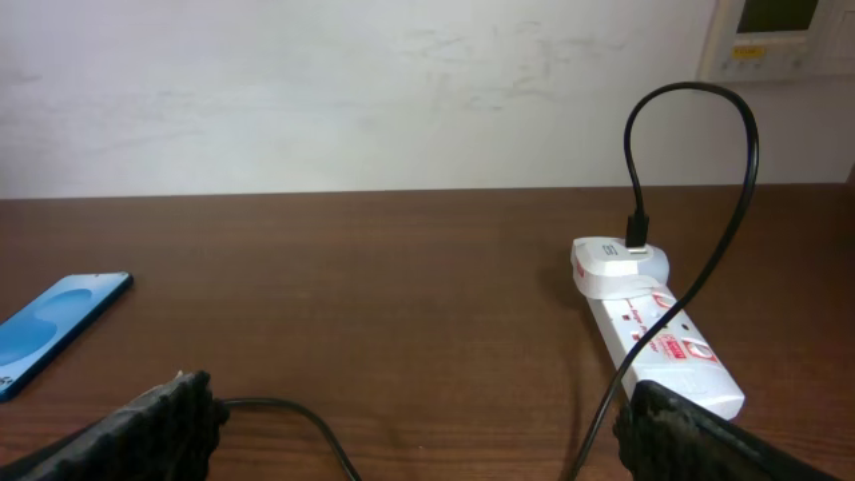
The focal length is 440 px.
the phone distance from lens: 14 in.
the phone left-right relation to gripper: Left.
